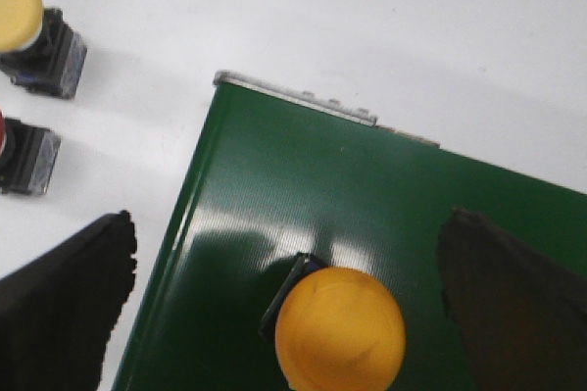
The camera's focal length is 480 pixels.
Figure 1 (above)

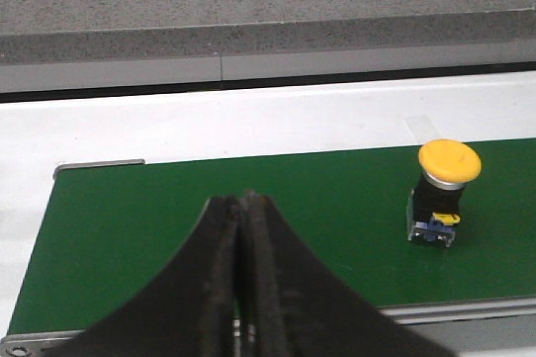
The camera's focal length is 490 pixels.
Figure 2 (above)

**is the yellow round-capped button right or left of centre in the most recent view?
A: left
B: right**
B

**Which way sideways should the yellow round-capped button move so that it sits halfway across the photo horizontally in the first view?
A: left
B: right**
B

